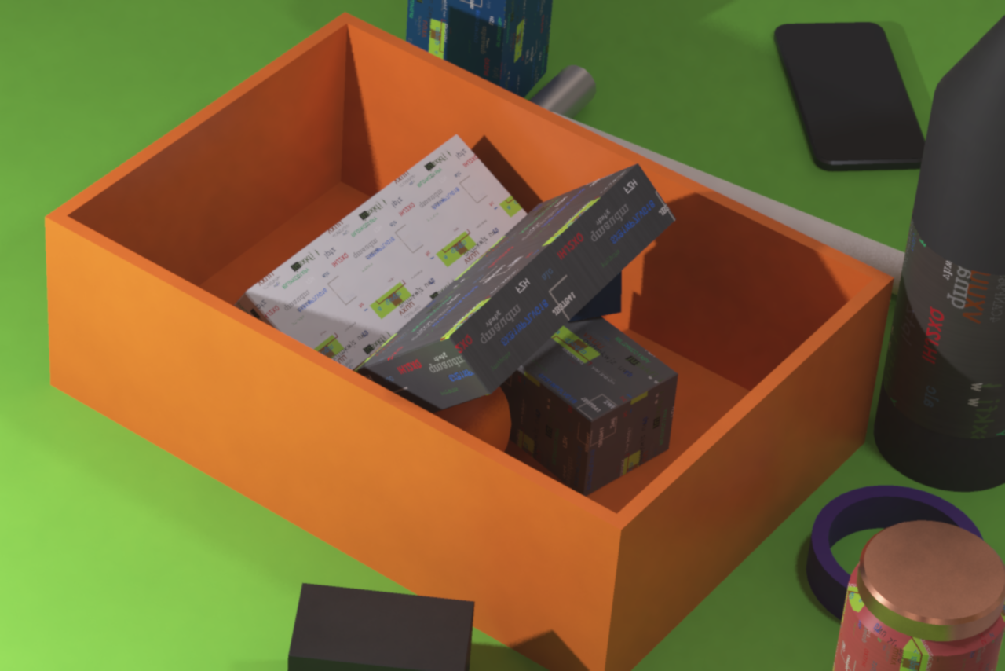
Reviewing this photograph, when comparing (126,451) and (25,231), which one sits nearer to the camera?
(126,451)

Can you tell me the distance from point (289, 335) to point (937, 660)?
1.313 ft

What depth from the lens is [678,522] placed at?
1.678 metres

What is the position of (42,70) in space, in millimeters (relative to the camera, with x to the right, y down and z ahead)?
(-291, -168, 2086)

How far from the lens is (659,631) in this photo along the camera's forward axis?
1.723 metres

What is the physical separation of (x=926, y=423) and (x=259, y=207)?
1.373ft

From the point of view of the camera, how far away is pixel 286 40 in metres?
2.128

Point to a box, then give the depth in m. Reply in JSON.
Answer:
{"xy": [387, 257], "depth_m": 1.832}

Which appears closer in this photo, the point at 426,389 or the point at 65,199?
the point at 426,389

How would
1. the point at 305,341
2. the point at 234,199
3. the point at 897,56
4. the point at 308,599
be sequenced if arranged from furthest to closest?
the point at 897,56 → the point at 234,199 → the point at 305,341 → the point at 308,599

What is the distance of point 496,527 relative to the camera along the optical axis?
167.7 cm

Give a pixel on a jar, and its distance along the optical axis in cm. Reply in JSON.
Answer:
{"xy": [923, 603], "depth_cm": 160.4}

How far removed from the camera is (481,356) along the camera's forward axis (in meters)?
1.661

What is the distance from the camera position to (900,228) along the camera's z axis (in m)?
2.017

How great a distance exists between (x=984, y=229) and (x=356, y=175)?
17.47 inches

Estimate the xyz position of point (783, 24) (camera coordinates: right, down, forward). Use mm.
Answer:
(184, -204, 2163)

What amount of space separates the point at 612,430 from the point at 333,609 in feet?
0.708

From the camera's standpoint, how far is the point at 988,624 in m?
1.611

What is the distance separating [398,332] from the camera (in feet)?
5.712
